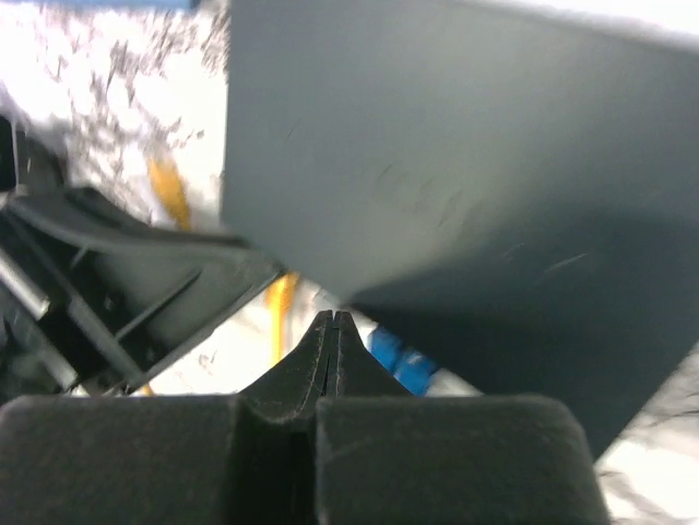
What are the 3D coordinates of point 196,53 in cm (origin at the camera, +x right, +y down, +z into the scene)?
(-7.1, -9.6, 19.4)

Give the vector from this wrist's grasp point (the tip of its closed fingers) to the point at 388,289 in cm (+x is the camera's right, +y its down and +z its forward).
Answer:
(1.7, -1.2, -1.5)

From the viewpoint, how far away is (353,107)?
12.1cm

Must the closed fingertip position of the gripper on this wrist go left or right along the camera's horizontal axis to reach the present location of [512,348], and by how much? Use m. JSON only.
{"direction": "right", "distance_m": 0.049}

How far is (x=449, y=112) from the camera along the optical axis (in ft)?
0.34

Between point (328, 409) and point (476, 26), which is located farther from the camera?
point (476, 26)

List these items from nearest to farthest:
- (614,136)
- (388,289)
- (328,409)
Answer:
(328,409) < (614,136) < (388,289)

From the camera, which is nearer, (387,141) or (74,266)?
(387,141)

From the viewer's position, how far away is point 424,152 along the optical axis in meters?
0.11

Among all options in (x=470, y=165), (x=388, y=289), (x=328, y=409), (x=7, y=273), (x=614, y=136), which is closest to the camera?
(x=328, y=409)

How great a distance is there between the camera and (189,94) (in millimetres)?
206

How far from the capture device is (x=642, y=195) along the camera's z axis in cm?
8.5

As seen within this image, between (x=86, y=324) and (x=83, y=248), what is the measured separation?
33 mm

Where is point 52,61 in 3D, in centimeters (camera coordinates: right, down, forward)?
(-20.2, -13.7, 28.6)

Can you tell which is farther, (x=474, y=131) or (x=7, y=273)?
(x=7, y=273)

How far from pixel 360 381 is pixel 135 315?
0.15 meters

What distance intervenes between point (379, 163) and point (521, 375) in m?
0.07

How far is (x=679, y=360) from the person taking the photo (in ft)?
0.30

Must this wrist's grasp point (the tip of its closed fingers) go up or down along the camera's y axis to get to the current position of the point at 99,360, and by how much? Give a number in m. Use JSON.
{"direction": "down", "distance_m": 0.024}

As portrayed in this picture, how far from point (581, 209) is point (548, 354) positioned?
0.04 m

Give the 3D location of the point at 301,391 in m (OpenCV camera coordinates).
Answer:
(-0.010, 0.024, 0.081)

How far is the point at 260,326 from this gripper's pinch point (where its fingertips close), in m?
0.10

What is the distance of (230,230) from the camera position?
0.586 feet

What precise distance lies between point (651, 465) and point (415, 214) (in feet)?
0.34

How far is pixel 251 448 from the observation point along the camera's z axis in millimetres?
42

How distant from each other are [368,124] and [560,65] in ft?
0.17

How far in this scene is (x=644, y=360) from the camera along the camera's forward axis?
0.10 m
